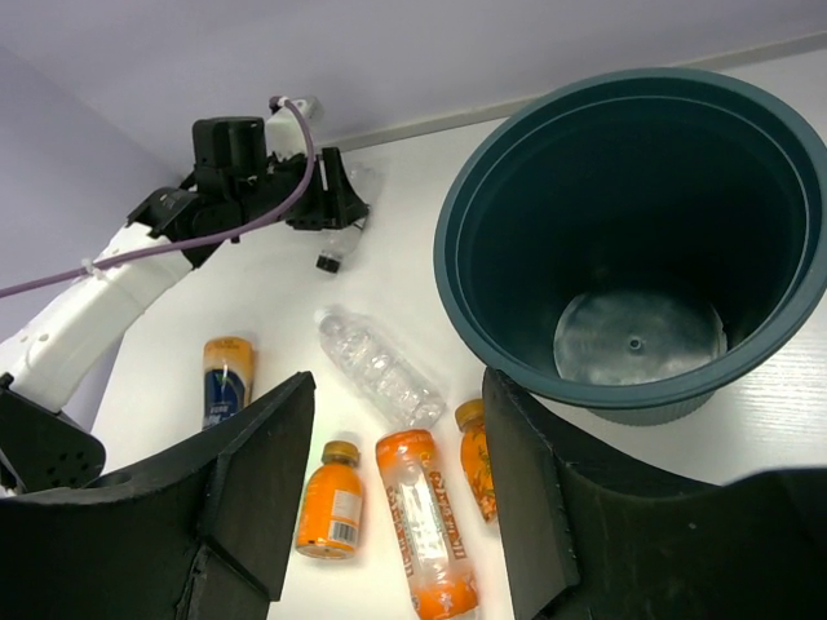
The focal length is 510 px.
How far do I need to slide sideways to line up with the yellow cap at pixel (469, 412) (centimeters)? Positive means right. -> 6.0
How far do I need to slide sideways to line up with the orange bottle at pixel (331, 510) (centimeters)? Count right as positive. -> -7.9
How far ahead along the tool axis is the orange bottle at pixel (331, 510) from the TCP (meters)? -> 0.096
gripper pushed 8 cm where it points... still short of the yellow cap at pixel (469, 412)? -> yes
